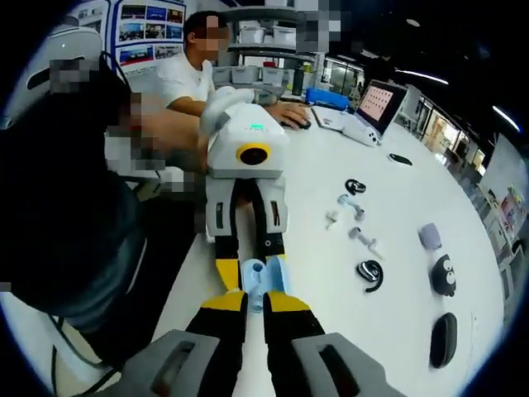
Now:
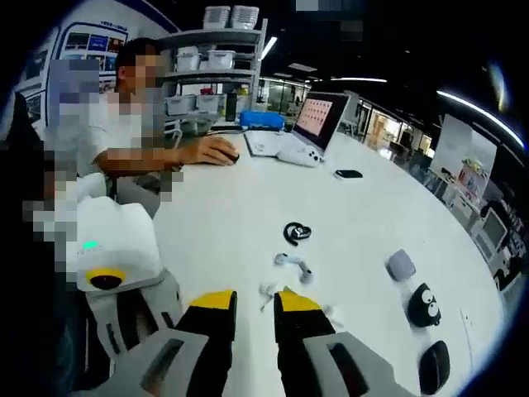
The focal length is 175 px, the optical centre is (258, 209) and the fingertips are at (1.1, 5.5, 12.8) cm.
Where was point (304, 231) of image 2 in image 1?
[361, 186]
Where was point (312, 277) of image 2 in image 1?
[364, 216]
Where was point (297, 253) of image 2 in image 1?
[354, 199]
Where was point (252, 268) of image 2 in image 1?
[320, 201]
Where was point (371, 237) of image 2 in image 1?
[410, 209]
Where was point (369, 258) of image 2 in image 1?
[406, 222]
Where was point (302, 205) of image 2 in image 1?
[360, 172]
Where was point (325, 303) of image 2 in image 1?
[372, 236]
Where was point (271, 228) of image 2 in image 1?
[335, 181]
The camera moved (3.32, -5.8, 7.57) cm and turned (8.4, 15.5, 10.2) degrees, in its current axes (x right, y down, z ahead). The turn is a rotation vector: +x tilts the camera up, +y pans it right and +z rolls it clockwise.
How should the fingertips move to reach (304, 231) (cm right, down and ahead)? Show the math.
In image 1: (361, 186)
Lens distortion: too large to triangulate
Depth ≈ 26.0 cm
Right of the camera ≈ 7.1 cm
Down from the camera ≈ 3.3 cm
Offset = (right, down, depth) − fingertips = (7.1, 3.3, 26.0) − (1.1, 5.5, 12.8) = (6.0, -2.2, 13.2) cm
Is that point where the fingertips would close? no
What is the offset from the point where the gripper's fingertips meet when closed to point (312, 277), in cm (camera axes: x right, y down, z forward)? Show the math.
In image 1: (364, 216)
Lens distortion: too large to triangulate
Depth ≈ 19.6 cm
Right of the camera ≈ 6.7 cm
Down from the camera ≈ 8.3 cm
Offset = (right, down, depth) − fingertips = (6.7, 8.3, 19.6) − (1.1, 5.5, 12.8) = (5.6, 2.8, 6.8) cm
Is that point where the fingertips would close? no
